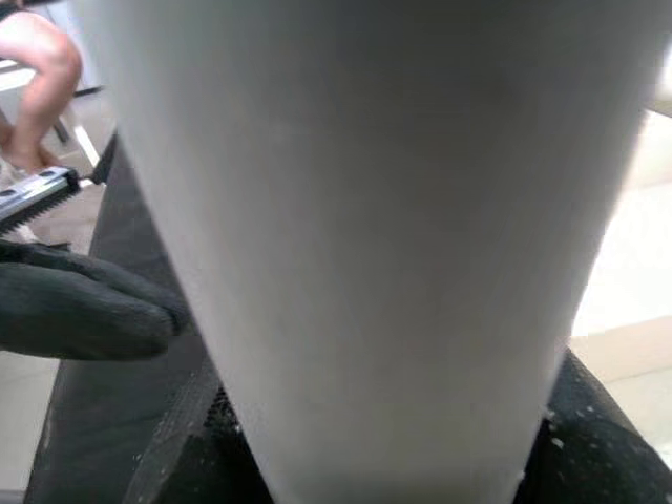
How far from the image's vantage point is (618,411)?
0.064m

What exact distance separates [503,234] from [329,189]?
0.018m

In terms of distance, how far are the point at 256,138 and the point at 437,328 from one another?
2.8 centimetres

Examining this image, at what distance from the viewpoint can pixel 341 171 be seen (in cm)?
4.0

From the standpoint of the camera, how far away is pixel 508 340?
5.1 cm

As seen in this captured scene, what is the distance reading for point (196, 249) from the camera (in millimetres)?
49

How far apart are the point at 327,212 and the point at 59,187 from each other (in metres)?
0.175

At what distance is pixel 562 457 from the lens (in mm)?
61

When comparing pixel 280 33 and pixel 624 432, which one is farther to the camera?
pixel 624 432

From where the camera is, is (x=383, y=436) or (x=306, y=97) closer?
(x=306, y=97)

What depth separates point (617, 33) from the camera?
0.035 meters

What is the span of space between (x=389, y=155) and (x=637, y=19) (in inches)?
0.89

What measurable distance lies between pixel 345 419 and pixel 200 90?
0.044 metres

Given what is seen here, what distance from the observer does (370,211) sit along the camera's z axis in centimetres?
4.1

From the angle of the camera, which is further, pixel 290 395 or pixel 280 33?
pixel 290 395

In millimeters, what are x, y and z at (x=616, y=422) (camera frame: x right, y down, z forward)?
(40, 25, 61)

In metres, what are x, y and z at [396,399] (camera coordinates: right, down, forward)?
(0.007, 0.019, 0.054)

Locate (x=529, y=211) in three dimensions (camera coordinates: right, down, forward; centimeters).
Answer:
(1.9, -0.4, 4.2)

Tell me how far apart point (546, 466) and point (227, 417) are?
4.7 cm

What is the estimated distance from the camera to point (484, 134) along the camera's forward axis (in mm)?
38

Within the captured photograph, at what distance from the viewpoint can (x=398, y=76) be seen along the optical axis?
36mm
